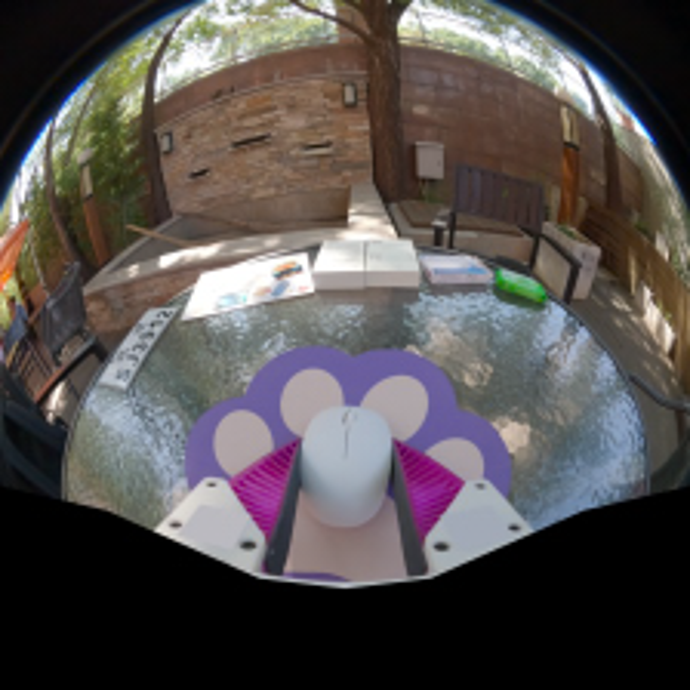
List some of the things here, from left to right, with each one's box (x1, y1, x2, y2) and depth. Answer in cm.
1. tree: [142, 12, 188, 225]; 259.9 cm
2. white box: [311, 240, 367, 290]; 38.2 cm
3. white box: [367, 240, 419, 290]; 37.8 cm
4. gray electrical box: [416, 142, 444, 179]; 232.3 cm
5. white box: [419, 256, 493, 283]; 37.9 cm
6. dark wooden bench: [431, 163, 582, 302]; 102.4 cm
7. green plastic case: [496, 268, 548, 302]; 34.0 cm

